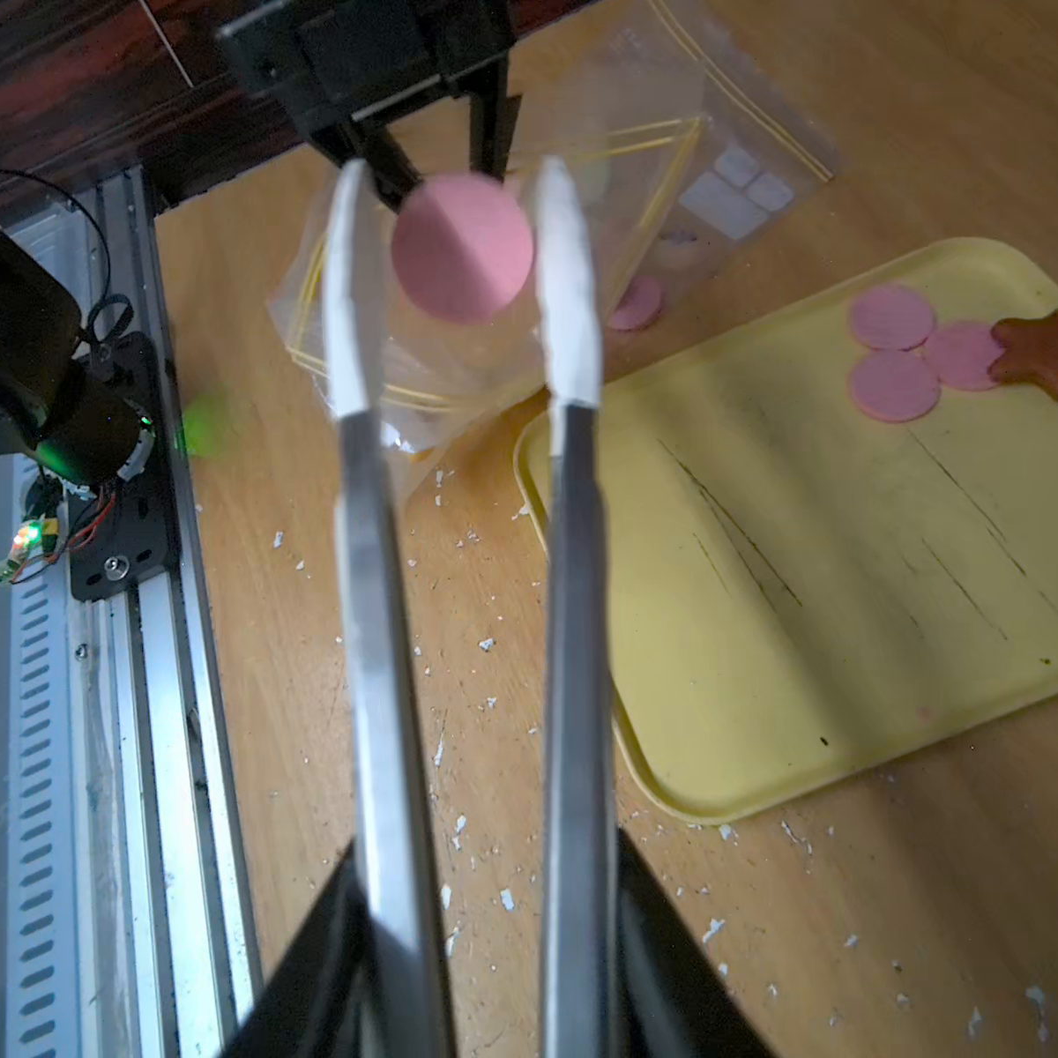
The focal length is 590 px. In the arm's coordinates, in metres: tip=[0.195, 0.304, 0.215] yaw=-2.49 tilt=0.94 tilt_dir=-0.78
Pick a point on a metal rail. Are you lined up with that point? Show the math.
Metal rail: at (129, 733)
Going straight down, the gripper lands at: (477, 861)
Gap right in the picture ~ -0.243 m
Gap up in the picture ~ 0.052 m
Picture right, in the arm's axes = (cos(yaw), sin(yaw)) = (cos(-2.49), sin(-2.49)) = (-0.795, -0.606)
Picture up, in the arm's axes = (-sin(yaw), cos(yaw)) = (0.606, -0.795)
Move = gap right * picture right + gap up * picture up = -0.243 * (-0.795, -0.606) + 0.052 * (0.606, -0.795) = (0.225, 0.106) m
Goal = tip + move = (0.195, 0.304) + (0.225, 0.106) = (0.420, 0.410) m
Distance to move = sqrt(0.225**2 + 0.106**2) = 0.249 m
Lined up (within 0.02 m)? 0.249 >= 0.02, so no
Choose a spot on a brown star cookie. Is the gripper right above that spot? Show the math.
Brown star cookie: at (1050, 353)
Going straight down, the gripper lands at: (477, 861)
Gap right in the picture ~ 0.266 m
Gap up in the picture ~ 0.216 m
Picture right, in the arm's axes = (cos(yaw), sin(yaw)) = (cos(-2.49), sin(-2.49)) = (-0.795, -0.606)
Picture up, in the arm's axes = (-sin(yaw), cos(yaw)) = (0.606, -0.795)
Move = gap right * picture right + gap up * picture up = 0.266 * (-0.795, -0.606) + 0.216 * (0.606, -0.795) = (-0.081, -0.333) m
Goal = tip + move = (0.195, 0.304) + (-0.081, -0.333) = (0.114, -0.029) m
Distance to move = sqrt((-0.081)**2 + (-0.333)**2) = 0.343 m
Lined up (within 0.02 m)? 0.343 >= 0.02, so no
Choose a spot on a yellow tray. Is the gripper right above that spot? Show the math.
Yellow tray: at (901, 643)
Going straight down, the gripper lands at: (477, 861)
Gap right in the picture ~ 0.163 m
Gap up in the picture ~ 0.082 m
Picture right, in the arm's axes = (cos(yaw), sin(yaw)) = (cos(-2.49), sin(-2.49)) = (-0.795, -0.606)
Picture up, in the arm's axes = (-sin(yaw), cos(yaw)) = (0.606, -0.795)
Move = gap right * picture right + gap up * picture up = 0.163 * (-0.795, -0.606) + 0.082 * (0.606, -0.795) = (-0.080, -0.164) m
Goal = tip + move = (0.195, 0.304) + (-0.080, -0.164) = (0.115, 0.140) m
Distance to move = sqrt((-0.080)**2 + (-0.164)**2) = 0.182 m
Lined up (within 0.02 m)? 0.182 >= 0.02, so no
